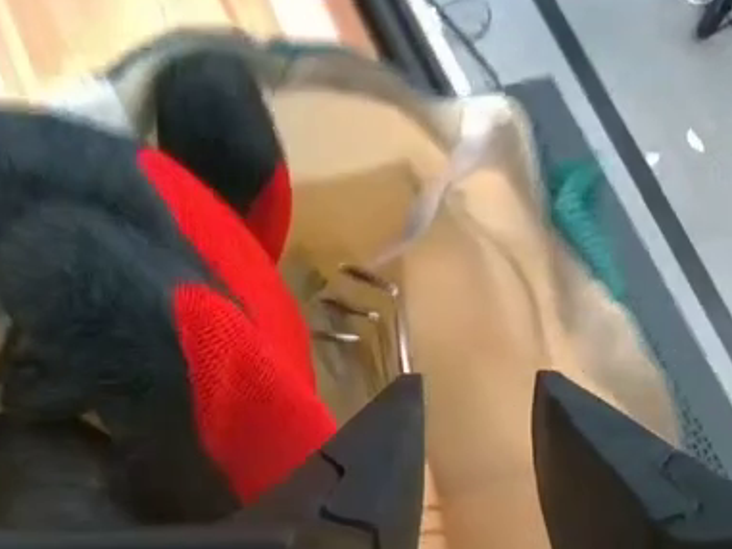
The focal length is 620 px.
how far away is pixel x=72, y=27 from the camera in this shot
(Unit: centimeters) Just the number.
28.6
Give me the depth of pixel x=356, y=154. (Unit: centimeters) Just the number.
17.1
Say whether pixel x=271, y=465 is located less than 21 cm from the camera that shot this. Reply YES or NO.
YES.
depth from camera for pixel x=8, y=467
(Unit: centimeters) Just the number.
11.1
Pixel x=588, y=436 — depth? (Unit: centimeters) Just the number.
7.7
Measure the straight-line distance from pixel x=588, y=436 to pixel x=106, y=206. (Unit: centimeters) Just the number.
8.0
